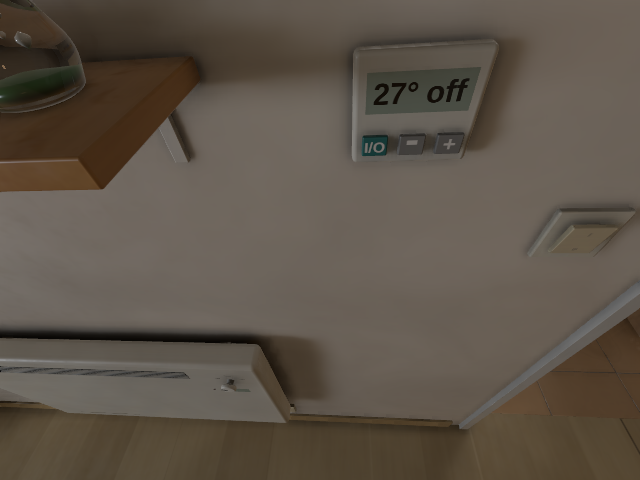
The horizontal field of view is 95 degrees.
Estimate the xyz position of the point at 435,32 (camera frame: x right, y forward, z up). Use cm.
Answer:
(9.0, 23.0, 16.2)

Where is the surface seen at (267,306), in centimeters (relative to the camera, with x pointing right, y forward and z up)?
(-9.9, 55.6, -12.5)

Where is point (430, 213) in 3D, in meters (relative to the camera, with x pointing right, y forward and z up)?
(0.137, 0.367, 0.033)

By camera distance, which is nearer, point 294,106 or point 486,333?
point 294,106

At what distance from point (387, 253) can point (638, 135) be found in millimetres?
279

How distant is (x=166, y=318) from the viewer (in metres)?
0.615

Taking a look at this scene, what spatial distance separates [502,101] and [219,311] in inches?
21.59

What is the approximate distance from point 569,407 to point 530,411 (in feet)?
0.511

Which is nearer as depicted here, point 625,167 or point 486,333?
point 625,167

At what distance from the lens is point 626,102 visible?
0.855 ft

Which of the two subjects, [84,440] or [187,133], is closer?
[187,133]

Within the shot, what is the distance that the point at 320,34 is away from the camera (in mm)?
235

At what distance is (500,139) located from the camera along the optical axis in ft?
0.957

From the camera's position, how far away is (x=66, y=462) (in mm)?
1153

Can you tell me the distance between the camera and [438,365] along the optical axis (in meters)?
0.723

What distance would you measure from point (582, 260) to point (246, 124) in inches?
18.96

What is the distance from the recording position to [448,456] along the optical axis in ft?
3.571

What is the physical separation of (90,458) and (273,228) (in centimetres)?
142.7

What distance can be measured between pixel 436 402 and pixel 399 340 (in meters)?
0.487

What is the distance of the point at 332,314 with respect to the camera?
1.856 feet

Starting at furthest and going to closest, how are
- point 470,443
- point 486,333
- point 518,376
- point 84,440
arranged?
point 84,440
point 470,443
point 518,376
point 486,333

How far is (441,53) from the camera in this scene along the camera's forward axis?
22.5cm

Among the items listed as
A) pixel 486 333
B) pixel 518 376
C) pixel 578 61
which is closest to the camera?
pixel 578 61
